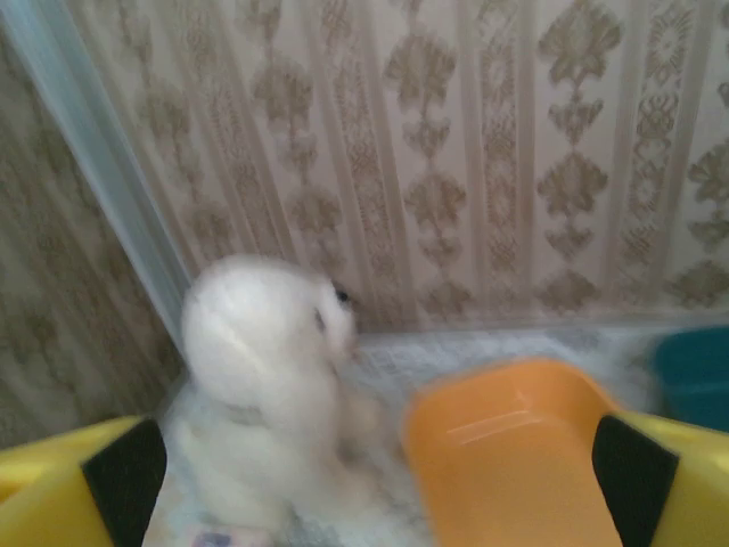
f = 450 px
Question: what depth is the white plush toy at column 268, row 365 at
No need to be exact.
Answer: ~285 millimeters.

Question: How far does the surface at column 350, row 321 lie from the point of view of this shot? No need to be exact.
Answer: ~357 millimeters.

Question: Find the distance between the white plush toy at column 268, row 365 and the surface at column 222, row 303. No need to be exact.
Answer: ~49 millimeters.

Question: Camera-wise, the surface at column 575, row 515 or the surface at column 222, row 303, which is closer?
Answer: The surface at column 222, row 303.

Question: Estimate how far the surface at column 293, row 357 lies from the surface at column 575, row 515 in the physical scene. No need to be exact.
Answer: ~244 millimeters.

